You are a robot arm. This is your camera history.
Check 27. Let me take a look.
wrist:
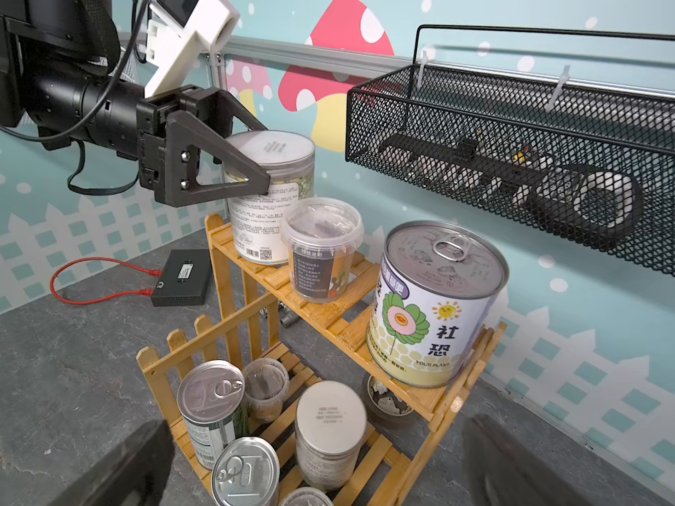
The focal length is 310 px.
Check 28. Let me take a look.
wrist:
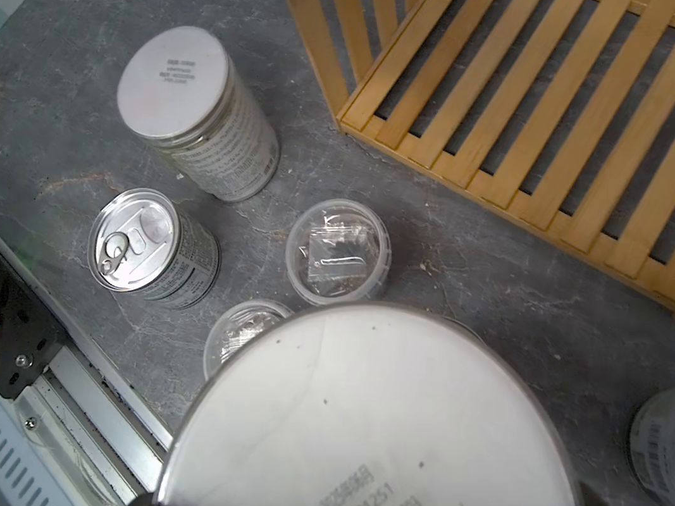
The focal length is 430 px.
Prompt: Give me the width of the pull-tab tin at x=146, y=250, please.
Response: Approximately 2.6 inches.

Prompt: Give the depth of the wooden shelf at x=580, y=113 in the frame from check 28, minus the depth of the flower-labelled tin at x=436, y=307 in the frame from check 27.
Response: 5.9 inches.

